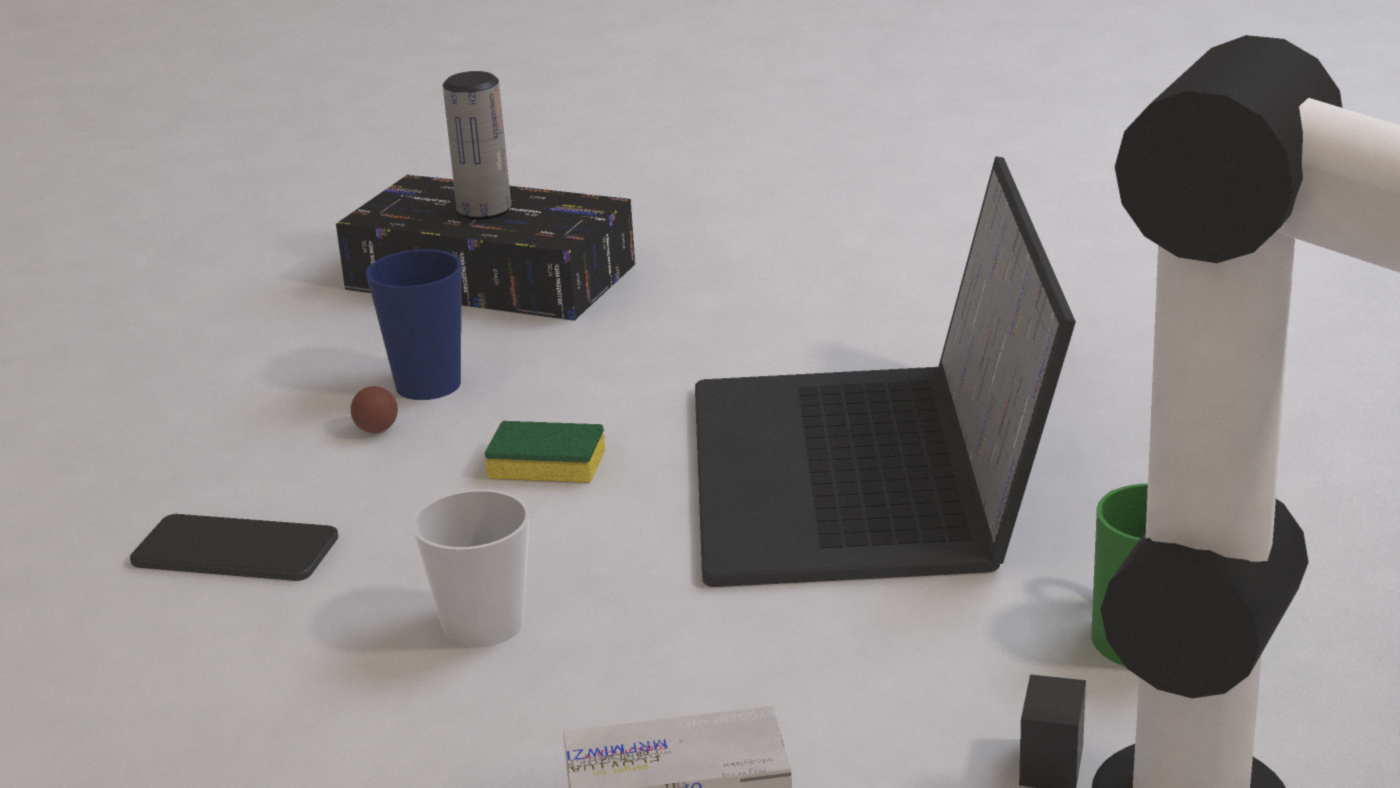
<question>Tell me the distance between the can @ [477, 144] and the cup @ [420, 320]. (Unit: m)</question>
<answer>around 0.25 m</answer>
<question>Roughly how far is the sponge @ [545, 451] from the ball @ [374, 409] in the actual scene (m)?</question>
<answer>around 0.17 m</answer>
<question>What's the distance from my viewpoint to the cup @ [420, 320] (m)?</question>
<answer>around 1.73 m</answer>
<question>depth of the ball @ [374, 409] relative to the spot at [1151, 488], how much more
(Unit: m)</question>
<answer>around 0.60 m</answer>
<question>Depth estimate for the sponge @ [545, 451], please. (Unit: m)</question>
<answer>around 1.63 m</answer>
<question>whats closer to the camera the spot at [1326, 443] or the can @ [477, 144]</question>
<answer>the spot at [1326, 443]</answer>
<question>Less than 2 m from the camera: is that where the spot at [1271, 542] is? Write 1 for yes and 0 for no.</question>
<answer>1</answer>
